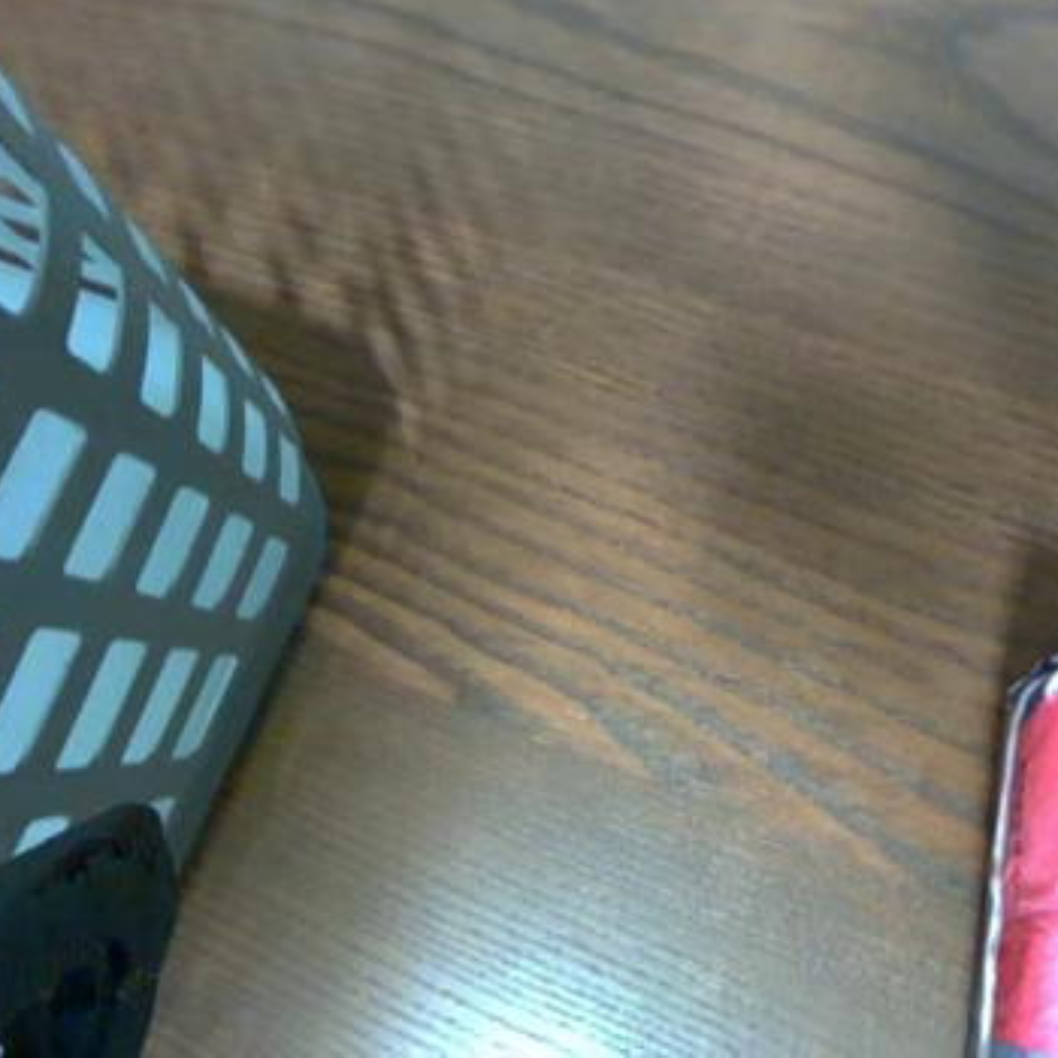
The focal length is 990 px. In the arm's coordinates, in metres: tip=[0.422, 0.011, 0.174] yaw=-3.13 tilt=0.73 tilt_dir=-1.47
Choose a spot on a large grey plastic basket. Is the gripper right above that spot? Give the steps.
Large grey plastic basket: pixel (1, 500)
Spot straight below the gripper: (698, 815)
Error right in the image ≈ -0.102 m
Error up in the image ≈ 0.048 m
Image right, in the arm's axes = (cos(yaw), sin(yaw)) = (cos(-3.13), sin(-3.13)) = (-1.000, -0.012)
Image up, in the arm's axes = (-sin(yaw), cos(yaw)) = (0.012, -1.000)
Move = error right · image right + error up · image up = -0.102 · (-1.000, -0.012) + 0.048 · (0.012, -1.000) = (0.103, -0.047) m
Goal = tip + move = (0.422, 0.011) + (0.103, -0.047) = (0.525, -0.036) m
Length of the move = √(0.103² + (-0.047)²) = 0.113 m
Lined up (within 0.02 m)? 0.113 ≥ 0.02, so no
